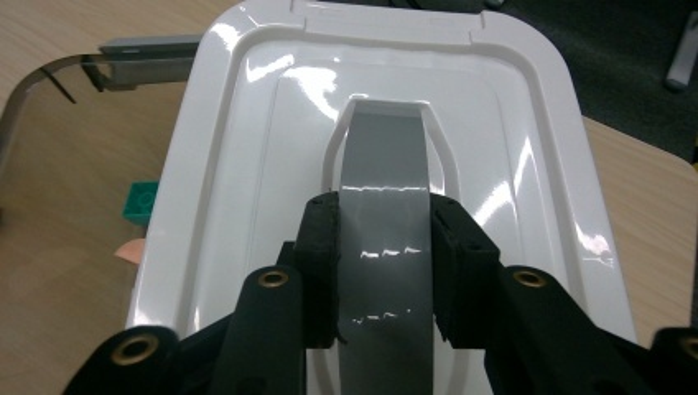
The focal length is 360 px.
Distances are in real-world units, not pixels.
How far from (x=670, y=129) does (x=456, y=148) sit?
5.096ft

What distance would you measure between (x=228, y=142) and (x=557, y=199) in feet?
0.489

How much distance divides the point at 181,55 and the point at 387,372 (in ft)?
0.775

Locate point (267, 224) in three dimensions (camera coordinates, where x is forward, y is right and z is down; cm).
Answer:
(13.9, -3.1, 1.1)

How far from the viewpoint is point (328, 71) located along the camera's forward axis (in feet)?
0.616

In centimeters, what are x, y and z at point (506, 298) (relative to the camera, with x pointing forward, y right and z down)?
(6.6, 2.9, 1.9)

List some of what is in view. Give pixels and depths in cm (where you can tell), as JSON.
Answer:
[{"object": "green block", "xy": [142, 201]}, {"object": "white lid", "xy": [239, 165], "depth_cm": 16.1}]

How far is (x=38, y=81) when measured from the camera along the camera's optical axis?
0.689ft

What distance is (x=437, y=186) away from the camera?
0.534ft

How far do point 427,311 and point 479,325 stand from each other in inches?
0.48

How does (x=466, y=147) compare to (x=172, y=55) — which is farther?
(x=172, y=55)

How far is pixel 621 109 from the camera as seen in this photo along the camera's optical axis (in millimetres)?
1283

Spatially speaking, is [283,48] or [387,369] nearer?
[387,369]

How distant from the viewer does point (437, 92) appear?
7.16 inches

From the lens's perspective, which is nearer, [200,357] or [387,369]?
[200,357]

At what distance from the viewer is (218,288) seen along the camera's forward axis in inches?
4.68

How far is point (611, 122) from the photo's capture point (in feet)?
4.109

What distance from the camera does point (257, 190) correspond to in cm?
15.1
